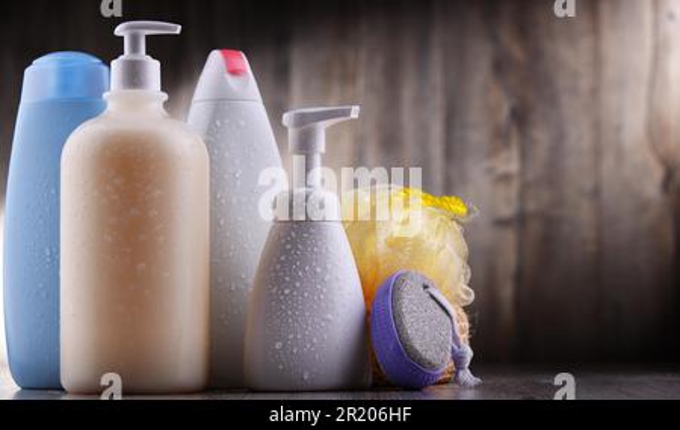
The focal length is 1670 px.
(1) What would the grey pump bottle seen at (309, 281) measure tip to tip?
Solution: 0.160 m.
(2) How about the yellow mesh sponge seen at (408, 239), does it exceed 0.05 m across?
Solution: Yep.
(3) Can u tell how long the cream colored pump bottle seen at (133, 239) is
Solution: 0.206 m.
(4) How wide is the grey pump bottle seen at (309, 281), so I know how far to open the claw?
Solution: 0.058 m.
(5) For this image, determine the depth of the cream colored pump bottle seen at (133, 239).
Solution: 0.922 m.
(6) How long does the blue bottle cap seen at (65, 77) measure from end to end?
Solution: 0.050 m.
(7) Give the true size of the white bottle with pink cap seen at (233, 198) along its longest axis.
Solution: 0.197 m.
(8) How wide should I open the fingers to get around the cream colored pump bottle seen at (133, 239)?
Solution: 0.082 m.
